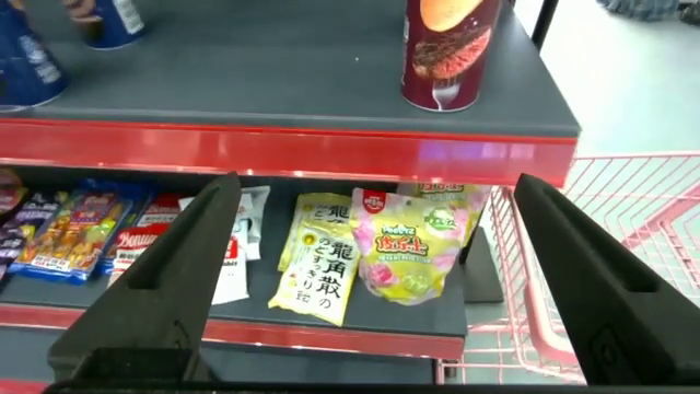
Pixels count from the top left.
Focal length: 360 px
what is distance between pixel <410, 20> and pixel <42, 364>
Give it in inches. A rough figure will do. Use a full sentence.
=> Between pixel <410, 20> and pixel <42, 364>, the distance is 47 inches.
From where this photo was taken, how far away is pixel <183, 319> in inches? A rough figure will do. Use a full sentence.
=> The photo places pixel <183, 319> at a depth of 3 inches.
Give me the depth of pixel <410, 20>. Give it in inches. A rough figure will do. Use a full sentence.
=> Pixel <410, 20> lies at roughly 10 inches from the camera.
